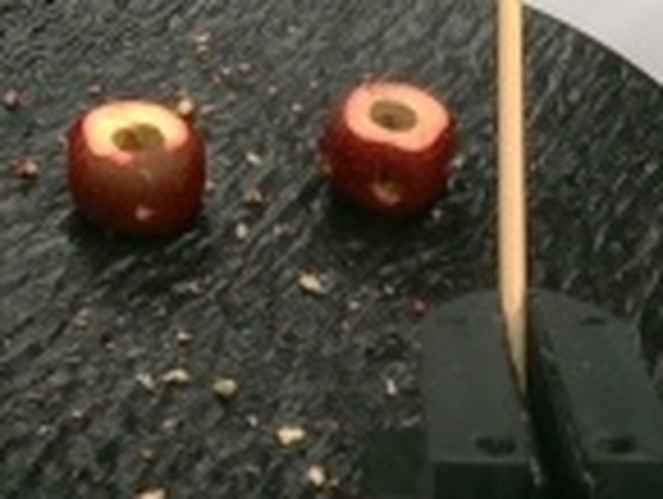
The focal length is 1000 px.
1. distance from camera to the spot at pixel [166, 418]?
18.2 cm
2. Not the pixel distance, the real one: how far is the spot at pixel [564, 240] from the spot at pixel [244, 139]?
8.1 cm
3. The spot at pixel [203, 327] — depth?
20.1 cm
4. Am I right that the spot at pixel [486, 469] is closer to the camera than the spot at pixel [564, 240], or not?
Yes
